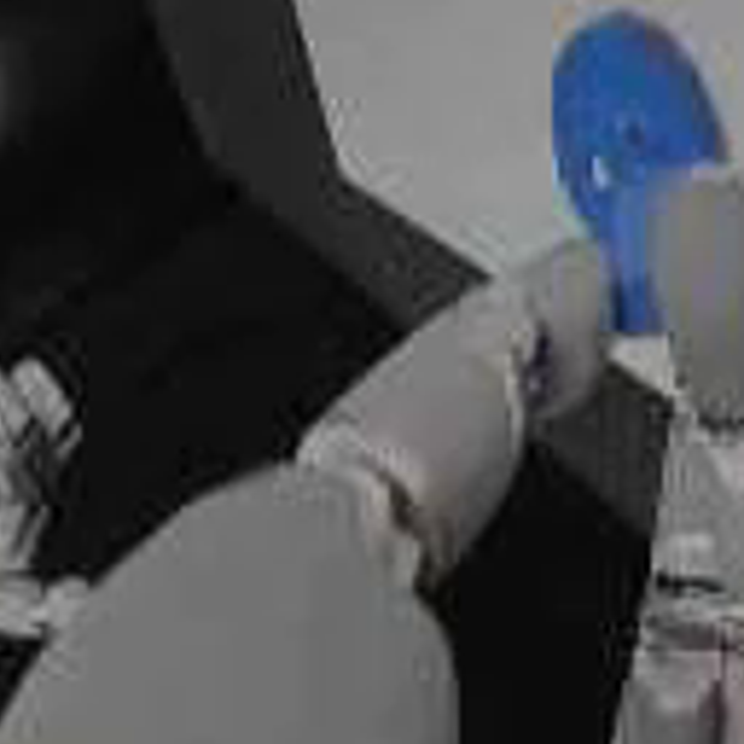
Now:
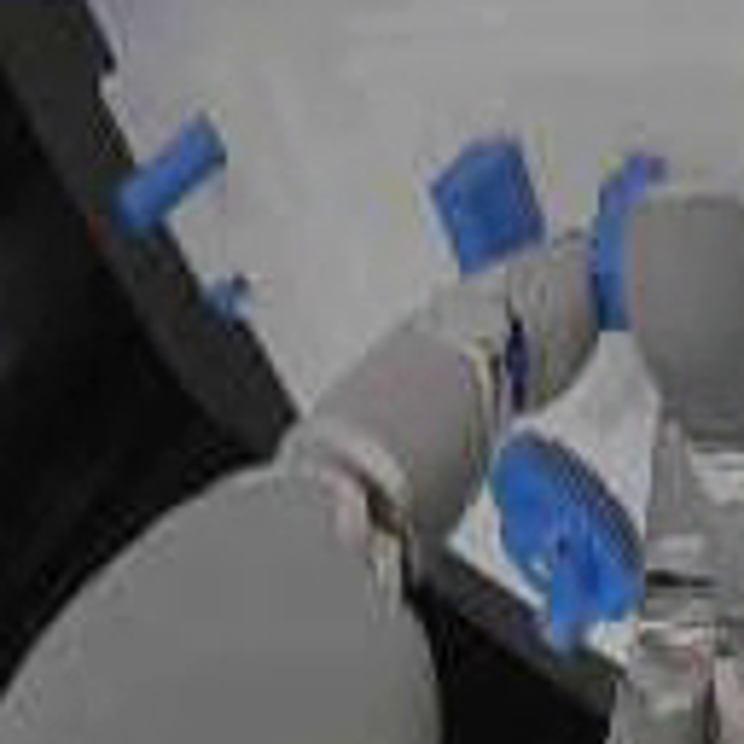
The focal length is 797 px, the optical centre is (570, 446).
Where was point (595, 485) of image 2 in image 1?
[688, 59]
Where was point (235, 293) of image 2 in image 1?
out of view
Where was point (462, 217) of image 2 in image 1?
out of view
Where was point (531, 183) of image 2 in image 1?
out of view
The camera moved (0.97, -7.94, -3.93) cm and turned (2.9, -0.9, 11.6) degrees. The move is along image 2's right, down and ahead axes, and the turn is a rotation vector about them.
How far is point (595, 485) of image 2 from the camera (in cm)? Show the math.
Match in image 1: (688, 59)
Lens distortion: too large to triangulate
Estimated depth ≈ 22.7 cm
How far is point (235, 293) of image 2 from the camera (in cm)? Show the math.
Match in image 1: out of view, so can't triangulate
Estimated depth ≈ 31.6 cm
